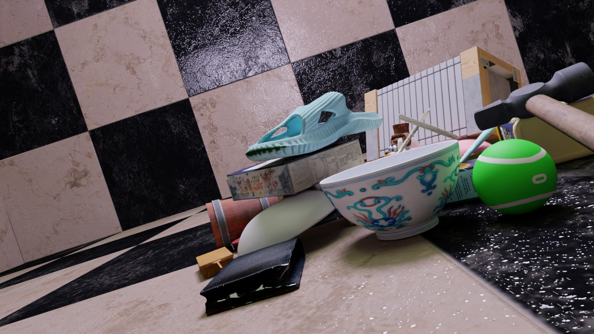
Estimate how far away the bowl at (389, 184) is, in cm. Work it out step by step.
Edges: (321, 190), (459, 151)
Real span parallel to the image plane ≈ 14.8 cm
Apparent span = √((459 - 321)² + (190 - 151)²) = 143 px
Focal length ≈ 430 px
Distance from the camera = focal length × real span / apparent span = 430 × 14.8 / 143 = 44.5 cm
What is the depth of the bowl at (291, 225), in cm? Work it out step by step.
Edges: (237, 253), (329, 200)
Real span parallel to the image plane ≈ 13.8 cm
Apparent span = √((329 - 237)² + (253 - 200)²) = 106 px
Distance from the camera = focal length × real span / apparent span = 430 × 13.8 / 106 = 56.0 cm
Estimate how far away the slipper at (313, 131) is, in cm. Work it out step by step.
Edges: (248, 158), (375, 112)
Real span parallel to the image plane ≈ 19.4 cm
Apparent span = √((375 - 248)² + (158 - 112)²) = 135 px
Distance from the camera = focal length × real span / apparent span = 430 × 19.4 / 135 = 61.8 cm
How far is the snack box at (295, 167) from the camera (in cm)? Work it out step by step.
Edges: (230, 191), (362, 156)
Real span parallel to the image plane ≈ 19.7 cm
Apparent span = √((362 - 230)² + (191 - 156)²) = 137 px
Distance from the camera = focal length × real span / apparent span = 430 × 19.7 / 137 = 61.8 cm
